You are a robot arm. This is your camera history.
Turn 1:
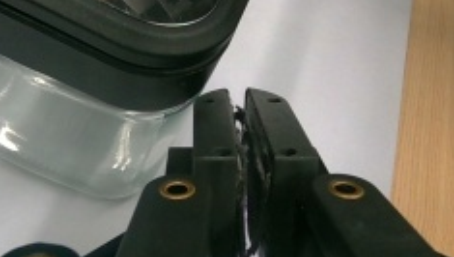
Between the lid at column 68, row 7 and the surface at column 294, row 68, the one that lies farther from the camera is the surface at column 294, row 68.
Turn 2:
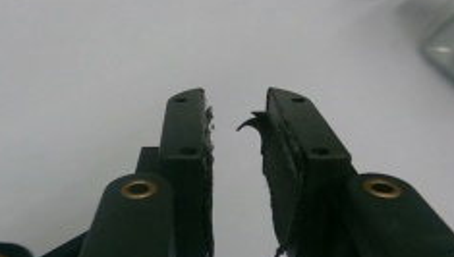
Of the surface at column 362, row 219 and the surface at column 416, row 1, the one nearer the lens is the surface at column 362, row 219.
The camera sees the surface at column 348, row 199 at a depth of 2.9 inches.
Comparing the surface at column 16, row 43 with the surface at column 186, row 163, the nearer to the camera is the surface at column 186, row 163.
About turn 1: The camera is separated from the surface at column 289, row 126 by 2.8 inches.
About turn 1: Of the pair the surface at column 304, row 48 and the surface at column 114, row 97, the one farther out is the surface at column 304, row 48.
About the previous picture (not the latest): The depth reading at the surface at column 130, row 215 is 5.7 inches.
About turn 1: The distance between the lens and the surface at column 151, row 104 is 3.1 inches.
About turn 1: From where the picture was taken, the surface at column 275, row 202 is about 2.5 inches away.
